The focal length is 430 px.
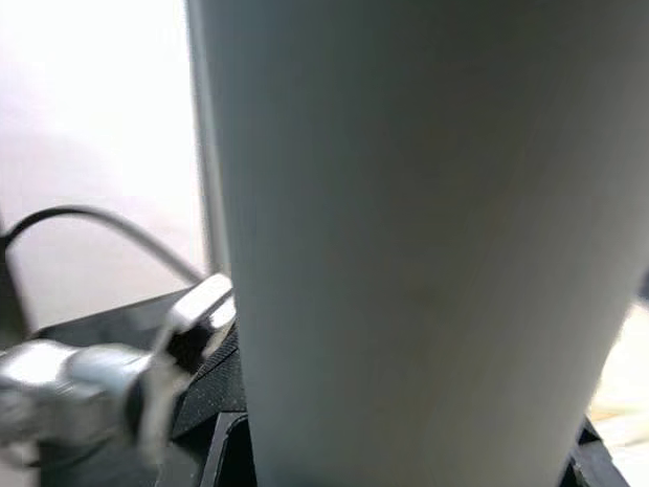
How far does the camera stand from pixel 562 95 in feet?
0.114

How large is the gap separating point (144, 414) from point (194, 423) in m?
0.210

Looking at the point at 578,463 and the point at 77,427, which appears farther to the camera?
the point at 77,427

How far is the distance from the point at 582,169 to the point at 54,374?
0.311 meters

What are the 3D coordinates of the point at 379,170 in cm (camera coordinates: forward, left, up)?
(3.8, -0.5, 0.7)

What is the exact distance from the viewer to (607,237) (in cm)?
4.1

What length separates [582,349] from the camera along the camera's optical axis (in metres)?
0.049

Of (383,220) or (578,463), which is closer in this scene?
(383,220)

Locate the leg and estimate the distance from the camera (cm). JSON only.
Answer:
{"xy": [407, 258], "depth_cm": 4.2}

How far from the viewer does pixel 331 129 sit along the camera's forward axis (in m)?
0.038

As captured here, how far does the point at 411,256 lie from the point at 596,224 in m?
0.018

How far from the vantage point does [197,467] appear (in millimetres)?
61

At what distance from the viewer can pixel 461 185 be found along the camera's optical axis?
3.7 cm

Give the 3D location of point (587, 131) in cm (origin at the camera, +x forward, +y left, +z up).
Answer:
(3.6, -2.3, 1.0)

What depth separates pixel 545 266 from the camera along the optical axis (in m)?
0.041

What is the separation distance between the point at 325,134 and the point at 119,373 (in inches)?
10.58

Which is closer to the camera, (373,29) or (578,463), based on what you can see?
(373,29)

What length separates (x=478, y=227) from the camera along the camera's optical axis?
0.039m
